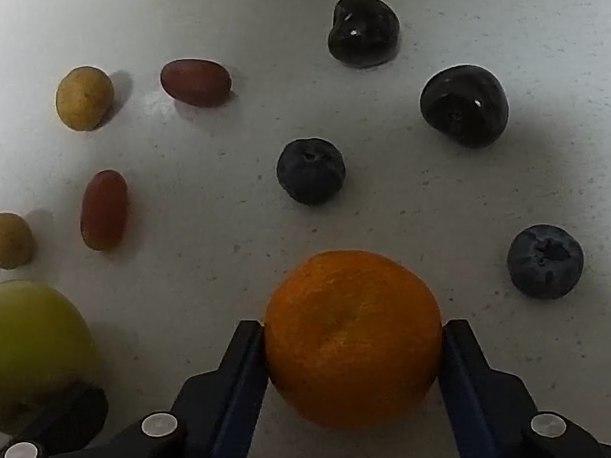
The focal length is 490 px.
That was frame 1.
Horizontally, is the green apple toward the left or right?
left
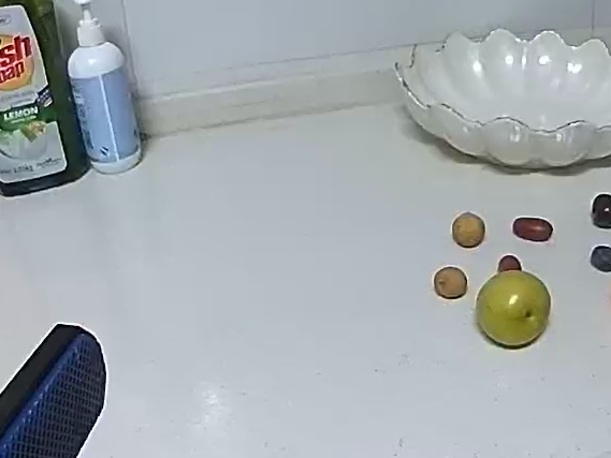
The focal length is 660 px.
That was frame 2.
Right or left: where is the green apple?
right
